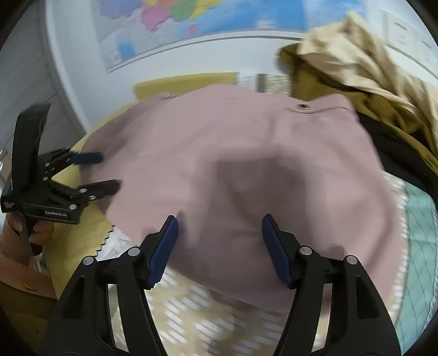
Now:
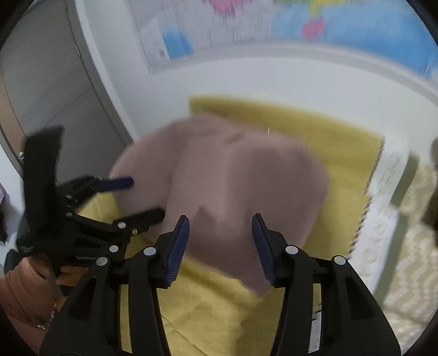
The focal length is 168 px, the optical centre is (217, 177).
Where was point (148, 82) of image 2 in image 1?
[105, 80]
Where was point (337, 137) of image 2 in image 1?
[209, 81]
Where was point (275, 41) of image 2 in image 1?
[175, 43]
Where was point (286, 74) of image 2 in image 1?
[181, 58]
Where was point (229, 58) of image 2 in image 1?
[154, 56]
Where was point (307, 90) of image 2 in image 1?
[192, 63]
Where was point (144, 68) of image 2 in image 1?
[102, 69]
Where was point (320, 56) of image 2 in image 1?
[195, 45]
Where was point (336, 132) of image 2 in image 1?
[207, 79]
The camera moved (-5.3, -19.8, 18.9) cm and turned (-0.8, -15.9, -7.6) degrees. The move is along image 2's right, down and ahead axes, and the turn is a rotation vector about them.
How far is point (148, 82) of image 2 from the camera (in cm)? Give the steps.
Same point in image 1: (105, 80)
Lens distortion: too large to triangulate
Depth by eye ≈ 52.1 cm
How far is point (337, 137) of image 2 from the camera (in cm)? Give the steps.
Same point in image 1: (209, 81)
Lens distortion: too large to triangulate
Depth by eye ≈ 19.0 cm
